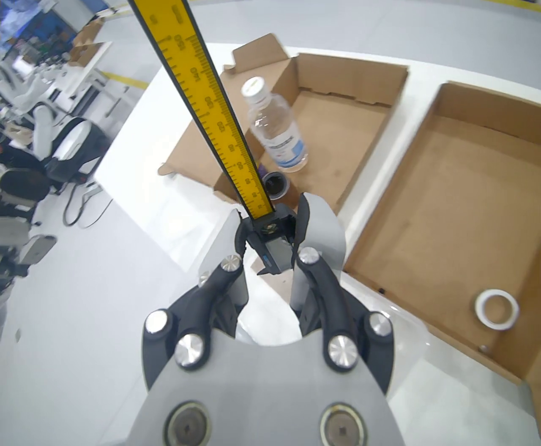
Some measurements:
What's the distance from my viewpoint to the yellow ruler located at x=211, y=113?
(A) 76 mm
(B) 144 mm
A

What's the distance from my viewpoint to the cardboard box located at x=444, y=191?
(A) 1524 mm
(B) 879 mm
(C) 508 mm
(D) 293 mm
D

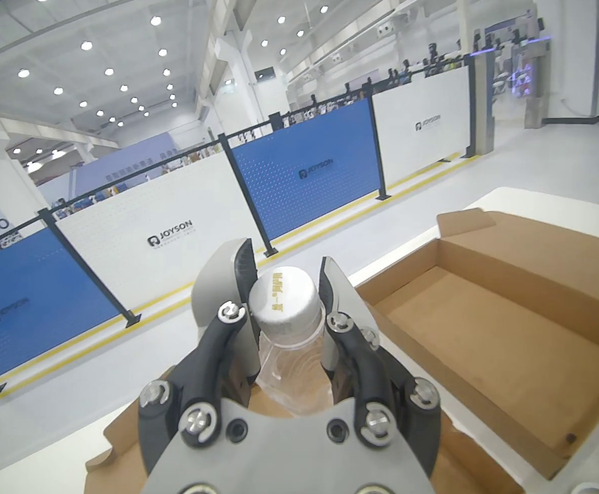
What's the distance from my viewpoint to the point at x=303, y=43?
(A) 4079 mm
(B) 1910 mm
A

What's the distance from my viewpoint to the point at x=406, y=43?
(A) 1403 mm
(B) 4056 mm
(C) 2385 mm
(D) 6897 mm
B

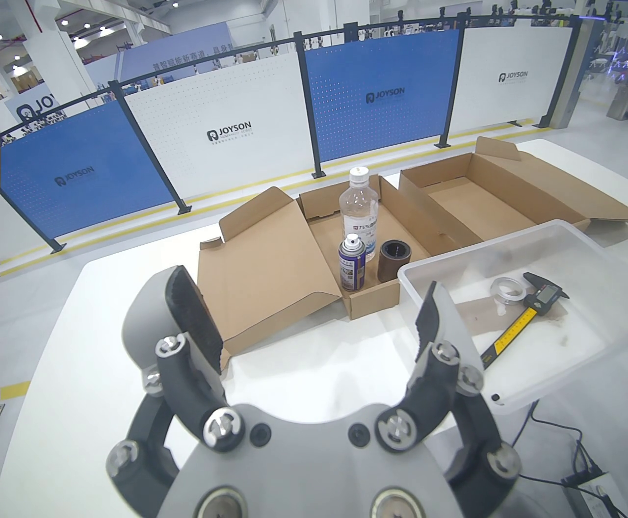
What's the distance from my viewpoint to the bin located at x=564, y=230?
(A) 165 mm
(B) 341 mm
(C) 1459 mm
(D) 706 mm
B

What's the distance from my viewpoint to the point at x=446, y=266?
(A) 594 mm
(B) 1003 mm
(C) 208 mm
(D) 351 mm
D

